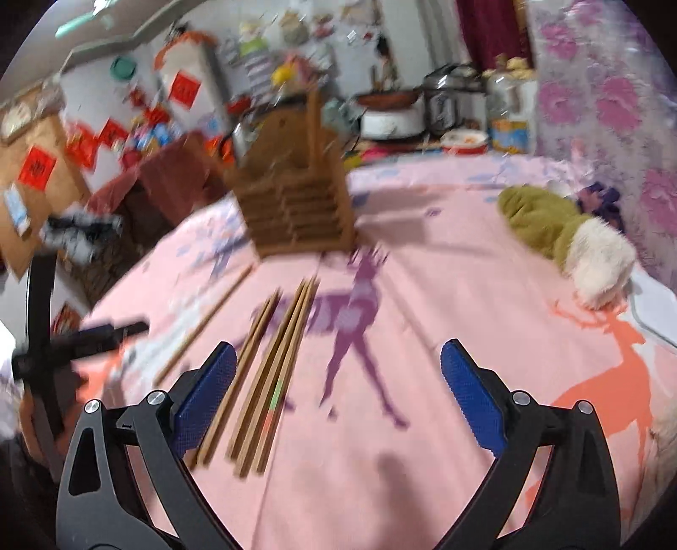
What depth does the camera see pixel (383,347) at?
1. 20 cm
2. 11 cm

1

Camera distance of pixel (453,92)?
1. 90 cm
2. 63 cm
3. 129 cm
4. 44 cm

2

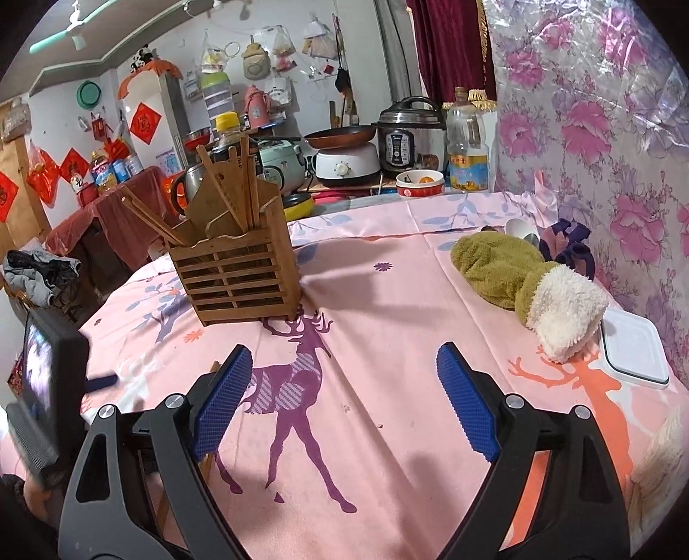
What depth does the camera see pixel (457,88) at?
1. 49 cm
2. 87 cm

1

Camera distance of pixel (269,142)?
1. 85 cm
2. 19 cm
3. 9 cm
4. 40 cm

1

